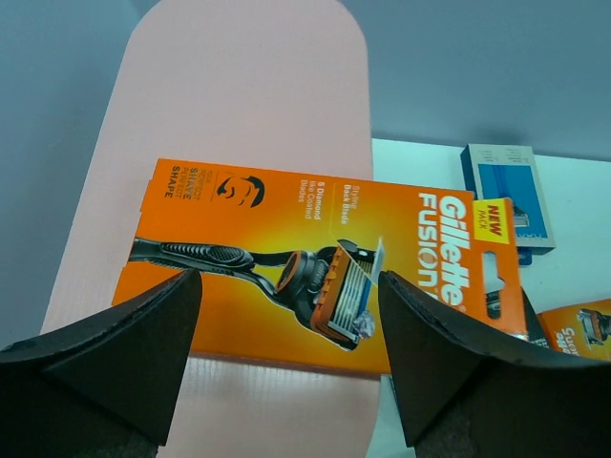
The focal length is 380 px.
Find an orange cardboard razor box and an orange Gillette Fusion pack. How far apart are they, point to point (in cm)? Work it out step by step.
Orange cardboard razor box: pixel (289, 250), depth: about 18.6 cm
Orange Gillette Fusion pack: pixel (578, 329), depth: about 53.4 cm
Offset across the image: about 42.3 cm
Depth offset = 53.4 - 18.6 = 34.8 cm
Distance = sqrt(offset across the image^2 + depth offset^2) = sqrt(42.3^2 + 34.8^2) = 54.8 cm
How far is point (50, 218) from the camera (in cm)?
36.9
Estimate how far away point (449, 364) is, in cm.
7.9
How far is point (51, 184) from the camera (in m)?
0.364
